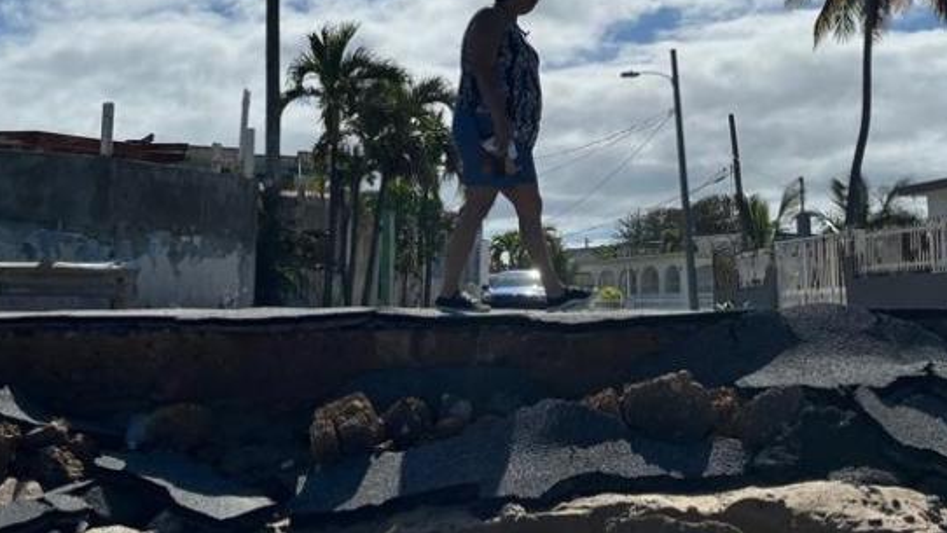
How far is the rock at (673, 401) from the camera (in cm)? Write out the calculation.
Endpoints: (619, 406), (714, 406)
Real size ≈ 34.5 cm
Apparent size = 714 - 619 = 95 px
Focal length ≈ 1380 px
Distance = focal length * real size / apparent size = 1380 * 34.5 / 95 = 501.2 cm
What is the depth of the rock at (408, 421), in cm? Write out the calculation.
Endpoints: (409, 396), (409, 445)
Real size ≈ 18.4 cm
Apparent size = 445 - 396 = 49 px
Distance = focal length * real size / apparent size = 1380 * 18.4 / 49 = 518.2 cm
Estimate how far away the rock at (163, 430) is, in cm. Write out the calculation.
Endpoints: (127, 428), (212, 428)
Real size ≈ 33.1 cm
Apparent size = 212 - 127 = 85 px
Distance = focal length * real size / apparent size = 1380 * 33.1 / 85 = 537.4 cm
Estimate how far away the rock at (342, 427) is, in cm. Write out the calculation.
Endpoints: (309, 438), (382, 416)
Real size ≈ 28.0 cm
Apparent size = sqrt((382 - 309)^2 + (438 - 416)^2) = 76 px
Distance = focal length * real size / apparent size = 1380 * 28.0 / 76 = 508.4 cm
